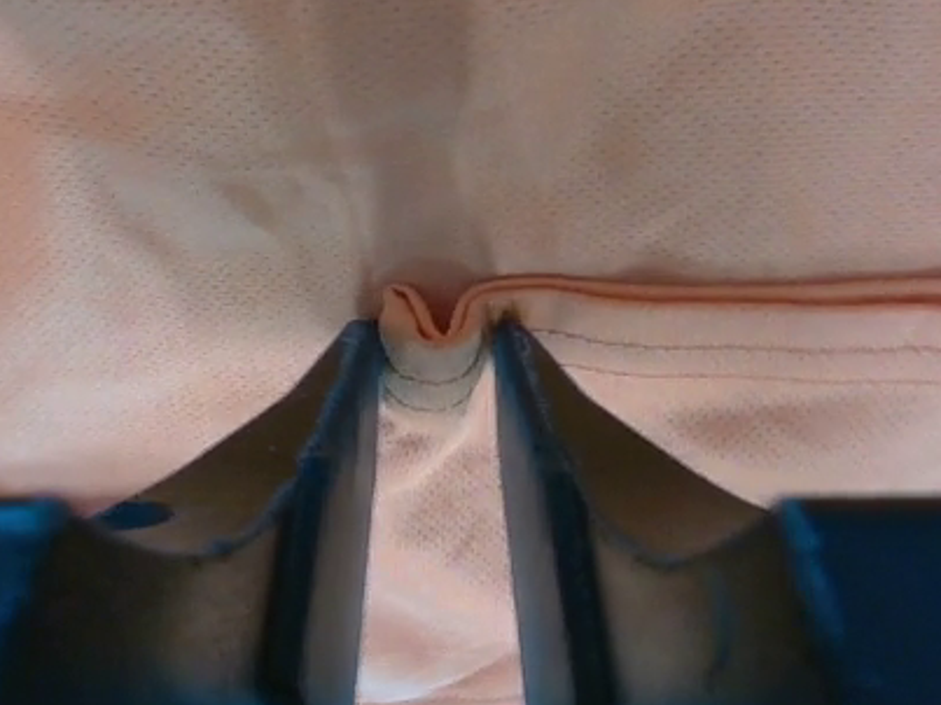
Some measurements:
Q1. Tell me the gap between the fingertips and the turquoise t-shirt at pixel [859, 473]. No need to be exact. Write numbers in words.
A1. can't see any turquoise t-shirt

